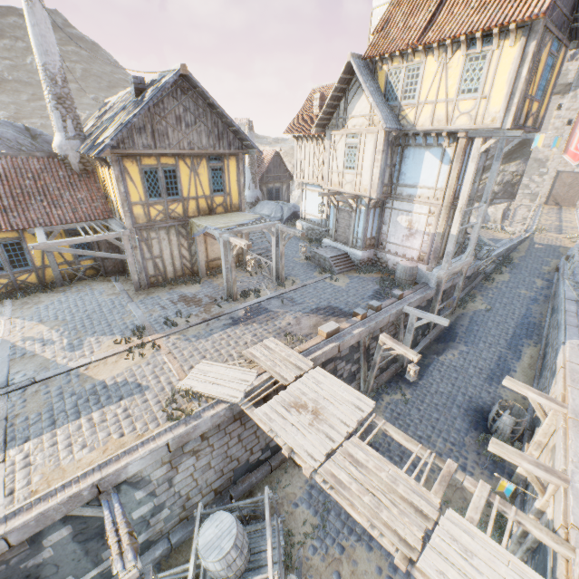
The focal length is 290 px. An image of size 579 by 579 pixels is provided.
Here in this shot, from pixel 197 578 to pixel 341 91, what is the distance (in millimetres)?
19218

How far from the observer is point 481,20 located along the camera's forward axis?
32.6 feet

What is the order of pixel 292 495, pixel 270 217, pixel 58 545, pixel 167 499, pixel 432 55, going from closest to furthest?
1. pixel 58 545
2. pixel 167 499
3. pixel 292 495
4. pixel 432 55
5. pixel 270 217

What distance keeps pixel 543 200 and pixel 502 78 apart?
36199 millimetres

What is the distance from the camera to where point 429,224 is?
14.0 metres

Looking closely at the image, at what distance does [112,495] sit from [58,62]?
676 inches

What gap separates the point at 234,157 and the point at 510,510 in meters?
15.6

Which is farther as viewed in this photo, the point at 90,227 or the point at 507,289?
the point at 507,289

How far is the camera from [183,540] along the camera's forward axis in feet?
25.3

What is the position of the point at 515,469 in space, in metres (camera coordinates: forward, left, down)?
(9.66, -7.51, 6.00)

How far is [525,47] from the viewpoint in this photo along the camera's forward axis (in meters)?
9.48

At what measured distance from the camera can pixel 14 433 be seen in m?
6.95

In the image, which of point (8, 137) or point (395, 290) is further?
point (8, 137)

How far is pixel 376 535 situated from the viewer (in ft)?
16.6

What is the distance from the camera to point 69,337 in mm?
10390

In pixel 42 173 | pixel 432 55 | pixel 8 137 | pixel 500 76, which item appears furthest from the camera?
pixel 8 137

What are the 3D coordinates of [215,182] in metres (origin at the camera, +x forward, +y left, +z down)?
(14.22, 3.65, -5.25)

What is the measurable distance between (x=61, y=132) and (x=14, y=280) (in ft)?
23.5

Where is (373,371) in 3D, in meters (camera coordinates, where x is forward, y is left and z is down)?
(11.45, -3.33, 3.25)

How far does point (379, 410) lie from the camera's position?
11777 millimetres

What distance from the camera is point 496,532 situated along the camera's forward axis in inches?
309

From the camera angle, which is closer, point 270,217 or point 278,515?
point 278,515

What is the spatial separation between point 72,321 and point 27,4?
42.8 ft
